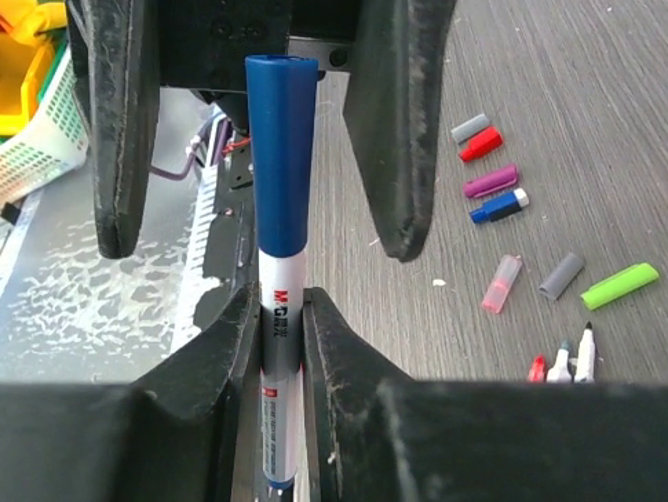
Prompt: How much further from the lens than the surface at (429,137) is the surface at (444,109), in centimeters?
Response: By about 38.1 cm.

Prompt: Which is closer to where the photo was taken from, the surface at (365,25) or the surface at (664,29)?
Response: the surface at (365,25)

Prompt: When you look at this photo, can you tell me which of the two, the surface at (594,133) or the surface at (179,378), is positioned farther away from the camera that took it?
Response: The surface at (594,133) is deeper.

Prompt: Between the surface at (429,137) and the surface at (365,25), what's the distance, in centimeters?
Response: About 4.9 cm.

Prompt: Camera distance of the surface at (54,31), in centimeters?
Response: It's about 78.8 cm away.

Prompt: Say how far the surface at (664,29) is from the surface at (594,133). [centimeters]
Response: Roughly 10.4 cm.

